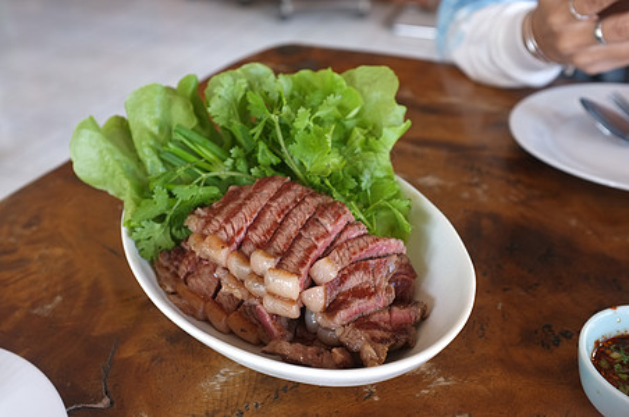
Tell me the distance between the white ceramic bowl at pixel [432, 288] and the sliced grilled steak at pixel [285, 271]. Measure in millimetres. Answer in a sentence.
The real-world distance between the white ceramic bowl at pixel [432, 288] and the sliced grilled steak at pixel [285, 271] is approximately 102 mm.
How distant is the slice of beef at pixel [354, 255] from point [535, 330] (millimetres)? Answer in a sentence.
Point [535, 330] and the slice of beef at pixel [354, 255] are 127 mm apart.
Estimate how far from the lens the slice of beef at pixel [354, 255] is. Measure in millimetres. Answer in a sentence.
In camera coordinates, the slice of beef at pixel [354, 255] has a depth of 526 mm.
